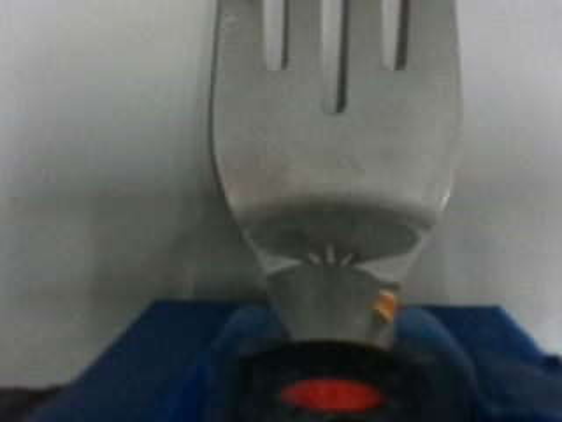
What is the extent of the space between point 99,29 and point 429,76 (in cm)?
6.1

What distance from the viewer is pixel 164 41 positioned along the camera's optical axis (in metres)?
0.100

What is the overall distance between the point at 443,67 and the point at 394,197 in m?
0.024

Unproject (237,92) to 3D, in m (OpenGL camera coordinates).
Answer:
(-0.009, 0.020, -0.092)

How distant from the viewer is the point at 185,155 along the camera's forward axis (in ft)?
0.313

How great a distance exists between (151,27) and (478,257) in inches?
2.83

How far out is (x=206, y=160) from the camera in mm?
95

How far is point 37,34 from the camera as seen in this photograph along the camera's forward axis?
102 millimetres

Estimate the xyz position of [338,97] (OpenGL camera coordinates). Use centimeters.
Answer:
(0.8, 1.9, -9.3)

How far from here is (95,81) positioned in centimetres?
9.9

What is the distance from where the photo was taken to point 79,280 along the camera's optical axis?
0.302 feet

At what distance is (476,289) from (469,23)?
0.156 ft

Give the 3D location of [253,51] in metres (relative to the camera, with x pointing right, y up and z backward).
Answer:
(-0.006, 0.027, -0.093)

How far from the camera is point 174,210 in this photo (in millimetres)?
93

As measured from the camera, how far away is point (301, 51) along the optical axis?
0.093 metres

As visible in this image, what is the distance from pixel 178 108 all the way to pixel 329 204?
33 mm

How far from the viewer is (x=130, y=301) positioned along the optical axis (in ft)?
0.298

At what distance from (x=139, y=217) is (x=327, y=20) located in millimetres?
47
